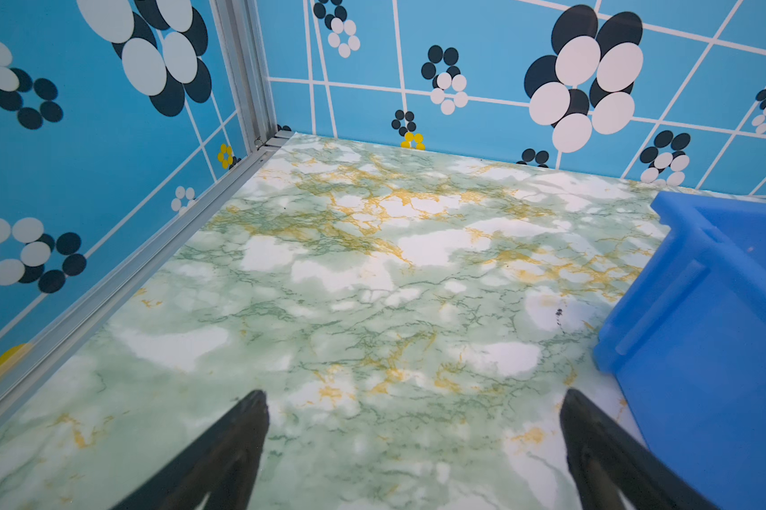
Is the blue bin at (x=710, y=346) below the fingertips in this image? No.
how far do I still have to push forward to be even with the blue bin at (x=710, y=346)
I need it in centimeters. ~3.9cm.
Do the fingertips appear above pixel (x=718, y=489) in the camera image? Yes.
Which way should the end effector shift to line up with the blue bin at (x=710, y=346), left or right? Right.
